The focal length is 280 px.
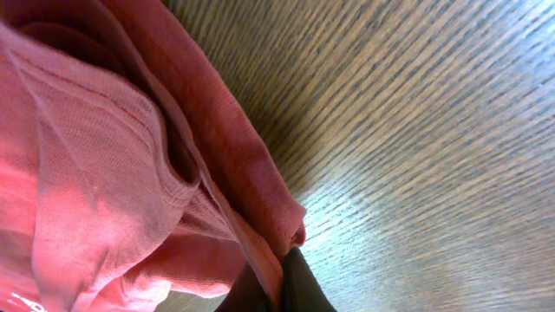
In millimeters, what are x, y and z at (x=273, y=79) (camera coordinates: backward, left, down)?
(-75, 0, -20)

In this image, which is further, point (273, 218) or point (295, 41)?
point (273, 218)

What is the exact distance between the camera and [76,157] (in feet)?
0.337

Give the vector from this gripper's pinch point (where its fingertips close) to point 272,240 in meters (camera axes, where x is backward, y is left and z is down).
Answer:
(0.005, 0.001, -0.008)

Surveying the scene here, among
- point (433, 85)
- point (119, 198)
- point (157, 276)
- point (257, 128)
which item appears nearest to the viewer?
point (433, 85)

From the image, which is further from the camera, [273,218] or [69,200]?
[69,200]

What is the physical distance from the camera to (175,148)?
8.9cm

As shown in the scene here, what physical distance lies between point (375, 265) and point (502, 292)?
0.047 meters

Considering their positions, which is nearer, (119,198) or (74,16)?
(74,16)

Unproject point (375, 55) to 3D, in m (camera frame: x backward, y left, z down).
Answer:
(-0.064, -0.023, -0.023)

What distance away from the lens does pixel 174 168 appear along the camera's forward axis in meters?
0.092

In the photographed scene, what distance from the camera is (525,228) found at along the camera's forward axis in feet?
0.279

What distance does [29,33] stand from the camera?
7.9cm

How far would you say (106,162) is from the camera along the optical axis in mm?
99

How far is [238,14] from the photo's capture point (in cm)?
6.6

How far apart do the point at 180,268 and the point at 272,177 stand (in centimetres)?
7.0

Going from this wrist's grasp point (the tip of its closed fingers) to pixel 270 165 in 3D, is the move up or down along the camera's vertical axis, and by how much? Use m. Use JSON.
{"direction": "up", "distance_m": 0.032}

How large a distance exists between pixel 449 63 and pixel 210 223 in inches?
3.57

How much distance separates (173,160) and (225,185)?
1.9 cm

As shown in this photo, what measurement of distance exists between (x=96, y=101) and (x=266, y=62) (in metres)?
0.053

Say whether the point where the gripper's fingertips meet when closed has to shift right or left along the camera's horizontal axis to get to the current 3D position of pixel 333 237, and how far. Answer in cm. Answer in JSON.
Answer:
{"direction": "right", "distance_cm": 2.4}

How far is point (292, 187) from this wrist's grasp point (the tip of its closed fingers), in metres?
0.025

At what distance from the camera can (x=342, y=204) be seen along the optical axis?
0.099 metres

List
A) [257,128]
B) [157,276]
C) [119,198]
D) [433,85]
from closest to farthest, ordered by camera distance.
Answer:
1. [433,85]
2. [257,128]
3. [119,198]
4. [157,276]

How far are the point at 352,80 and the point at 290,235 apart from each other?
5.2cm

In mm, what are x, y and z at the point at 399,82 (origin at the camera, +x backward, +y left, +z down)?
(-67, -30, -17)

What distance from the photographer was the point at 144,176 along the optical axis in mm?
98
